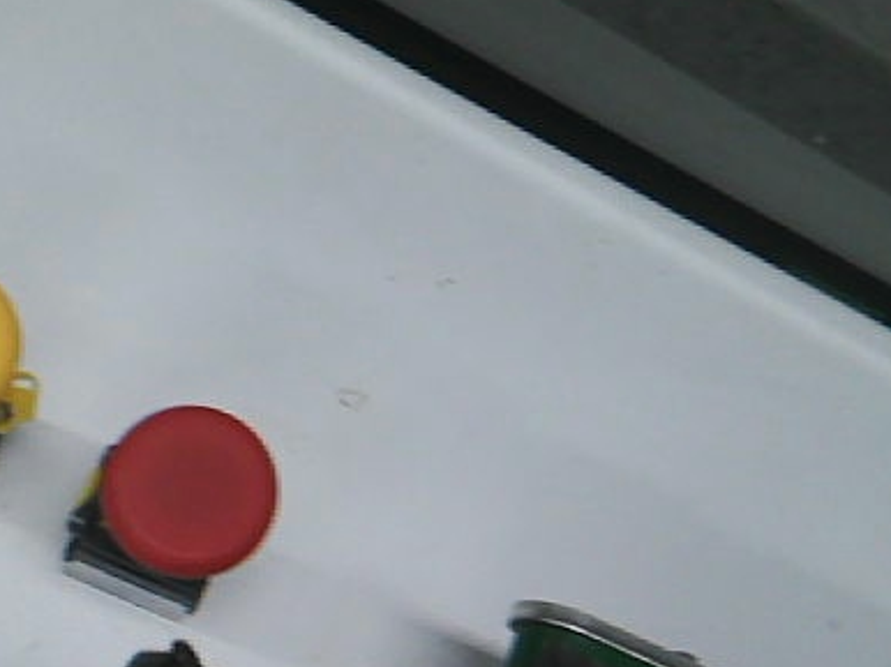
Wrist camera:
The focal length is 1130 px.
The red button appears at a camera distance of 243 mm.
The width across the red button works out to 38 mm.
